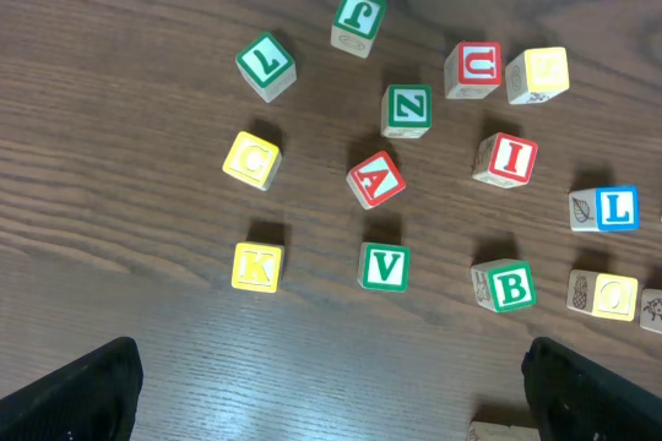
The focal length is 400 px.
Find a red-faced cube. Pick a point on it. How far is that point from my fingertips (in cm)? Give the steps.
Where the fingertips would meet: pixel (324, 362), depth ≈ 9.5 cm
Red-faced cube: pixel (376, 183), depth ≈ 26.7 cm
Ahead = object depth − fingertip depth = 26.7 − 9.5 = 17.2 cm
Right of the fingertips ≈ 3.3 cm
Down from the fingertips ≈ -5.9 cm
Total distance = √(ahead² + right² + down²) = √(17.2² + 3.3² + (-5.9)²) = 18.5 cm
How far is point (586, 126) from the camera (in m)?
0.305
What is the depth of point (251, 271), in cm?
26.3
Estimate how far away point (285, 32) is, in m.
0.299
